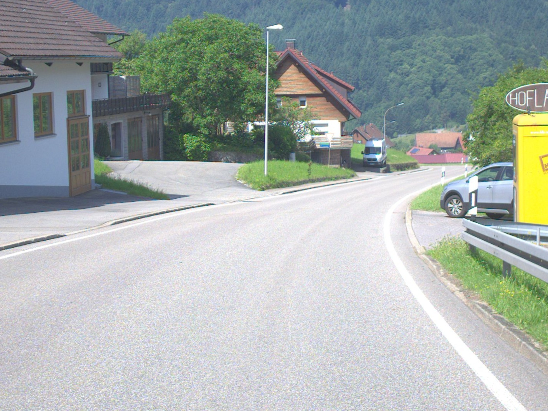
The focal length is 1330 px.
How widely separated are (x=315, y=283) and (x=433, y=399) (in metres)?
8.49

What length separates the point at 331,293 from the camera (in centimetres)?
1621

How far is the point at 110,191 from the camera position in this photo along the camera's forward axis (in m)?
51.4

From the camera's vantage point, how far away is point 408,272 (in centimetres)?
1941

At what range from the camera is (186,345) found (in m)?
11.5

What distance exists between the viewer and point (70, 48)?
4430cm

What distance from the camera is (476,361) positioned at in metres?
10.7

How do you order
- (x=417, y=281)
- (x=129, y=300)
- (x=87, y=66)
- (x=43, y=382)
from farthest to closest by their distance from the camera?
(x=87, y=66), (x=417, y=281), (x=129, y=300), (x=43, y=382)

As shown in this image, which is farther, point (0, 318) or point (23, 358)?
point (0, 318)

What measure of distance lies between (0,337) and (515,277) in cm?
634

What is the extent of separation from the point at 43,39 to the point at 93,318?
30.8 m

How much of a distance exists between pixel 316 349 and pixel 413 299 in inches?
180

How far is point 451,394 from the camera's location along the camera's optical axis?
9.15 metres

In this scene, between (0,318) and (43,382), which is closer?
(43,382)

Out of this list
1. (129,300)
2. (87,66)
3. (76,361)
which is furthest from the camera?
(87,66)

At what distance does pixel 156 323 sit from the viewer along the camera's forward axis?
510 inches

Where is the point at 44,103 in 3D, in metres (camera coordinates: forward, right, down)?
(43.93, -7.61, -3.36)

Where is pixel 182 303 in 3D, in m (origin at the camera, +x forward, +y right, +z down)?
(14.79, -1.02, 1.08)

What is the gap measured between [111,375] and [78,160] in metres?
38.7

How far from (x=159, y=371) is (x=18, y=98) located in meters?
32.6

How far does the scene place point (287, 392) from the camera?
360 inches

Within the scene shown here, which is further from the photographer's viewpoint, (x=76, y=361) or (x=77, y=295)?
(x=77, y=295)

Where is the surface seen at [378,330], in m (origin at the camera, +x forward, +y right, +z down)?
(12.59, 0.98, 1.17)
